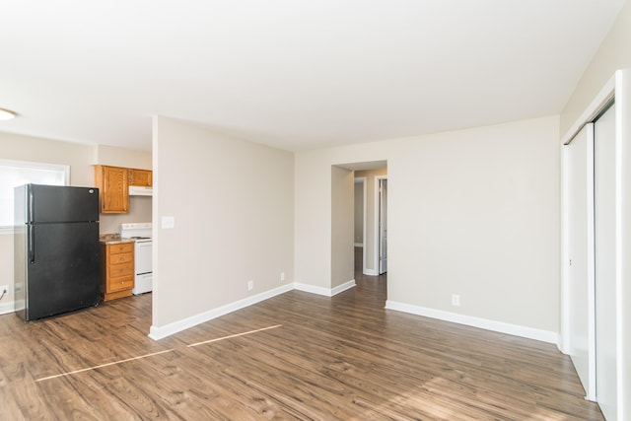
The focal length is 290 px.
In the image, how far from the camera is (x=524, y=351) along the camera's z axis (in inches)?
115

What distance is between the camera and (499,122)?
3373 millimetres

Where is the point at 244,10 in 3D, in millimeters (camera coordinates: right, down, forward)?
(-361, -1010, 1475)

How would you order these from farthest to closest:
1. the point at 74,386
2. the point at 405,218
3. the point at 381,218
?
the point at 381,218
the point at 405,218
the point at 74,386

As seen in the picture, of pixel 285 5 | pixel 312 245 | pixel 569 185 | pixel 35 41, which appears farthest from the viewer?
pixel 312 245

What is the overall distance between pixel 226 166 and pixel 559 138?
389 centimetres

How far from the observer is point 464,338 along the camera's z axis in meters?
3.21

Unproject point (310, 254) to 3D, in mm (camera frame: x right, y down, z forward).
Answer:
(-93, 763, 5027)

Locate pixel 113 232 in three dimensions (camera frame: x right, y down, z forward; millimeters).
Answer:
(-3443, 370, 4992)

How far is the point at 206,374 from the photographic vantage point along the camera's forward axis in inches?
98.8

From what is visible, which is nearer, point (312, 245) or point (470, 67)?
point (470, 67)

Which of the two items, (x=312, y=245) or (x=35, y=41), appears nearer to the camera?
(x=35, y=41)

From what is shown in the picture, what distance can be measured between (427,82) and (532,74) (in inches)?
29.5

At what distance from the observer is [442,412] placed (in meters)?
2.04

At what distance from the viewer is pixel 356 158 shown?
14.8 feet

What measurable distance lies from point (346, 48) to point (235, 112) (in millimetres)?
1599

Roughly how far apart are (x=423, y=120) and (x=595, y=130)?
151 cm

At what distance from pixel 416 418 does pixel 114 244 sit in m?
4.66

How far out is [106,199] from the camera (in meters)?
4.68

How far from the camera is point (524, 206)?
328 cm

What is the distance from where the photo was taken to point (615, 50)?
61.1 inches

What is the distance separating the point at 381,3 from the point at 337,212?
3.67 m
